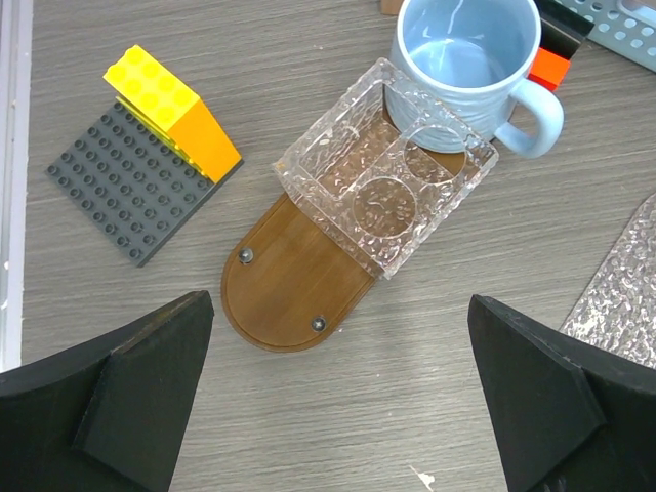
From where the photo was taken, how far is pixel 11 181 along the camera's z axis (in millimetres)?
422

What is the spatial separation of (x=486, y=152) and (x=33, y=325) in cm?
38.5

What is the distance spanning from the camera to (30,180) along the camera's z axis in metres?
0.412

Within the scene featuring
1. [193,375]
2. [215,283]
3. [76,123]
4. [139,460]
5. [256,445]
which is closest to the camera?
[139,460]

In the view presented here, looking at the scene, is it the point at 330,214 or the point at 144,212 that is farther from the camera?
the point at 144,212

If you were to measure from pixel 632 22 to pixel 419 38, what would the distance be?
0.560 ft

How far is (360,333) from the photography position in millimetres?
352

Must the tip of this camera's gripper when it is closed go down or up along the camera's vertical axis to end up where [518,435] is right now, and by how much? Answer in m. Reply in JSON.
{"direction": "down", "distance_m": 0.027}

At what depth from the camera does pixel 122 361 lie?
9.2 cm

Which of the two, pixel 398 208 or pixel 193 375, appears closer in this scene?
pixel 193 375

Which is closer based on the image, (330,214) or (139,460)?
(139,460)

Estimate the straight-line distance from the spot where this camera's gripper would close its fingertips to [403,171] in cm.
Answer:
13.8

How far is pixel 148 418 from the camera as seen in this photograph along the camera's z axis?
0.103m

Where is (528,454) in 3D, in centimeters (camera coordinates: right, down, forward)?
(4.6, 4.8, 9.9)

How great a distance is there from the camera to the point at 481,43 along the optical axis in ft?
1.137

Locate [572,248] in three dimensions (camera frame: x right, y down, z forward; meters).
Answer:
(0.198, 0.002, 0.348)

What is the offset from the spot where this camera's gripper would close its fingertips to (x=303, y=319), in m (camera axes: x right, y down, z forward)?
(-0.021, 0.036, 0.184)

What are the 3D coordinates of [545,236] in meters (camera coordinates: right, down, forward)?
(0.178, -0.008, 0.352)

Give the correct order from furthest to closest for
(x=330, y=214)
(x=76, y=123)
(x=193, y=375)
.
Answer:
(x=76, y=123), (x=330, y=214), (x=193, y=375)

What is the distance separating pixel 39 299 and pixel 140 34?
0.263 metres

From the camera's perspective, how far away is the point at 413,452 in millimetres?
330

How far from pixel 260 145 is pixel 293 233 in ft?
0.321

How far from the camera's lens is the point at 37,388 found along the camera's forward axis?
0.226ft

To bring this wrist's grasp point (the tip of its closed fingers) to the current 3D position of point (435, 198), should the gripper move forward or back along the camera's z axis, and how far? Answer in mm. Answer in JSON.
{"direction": "forward", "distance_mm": 111}

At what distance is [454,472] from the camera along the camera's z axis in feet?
1.062

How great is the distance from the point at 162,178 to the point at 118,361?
0.321m

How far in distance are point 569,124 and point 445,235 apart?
146 mm
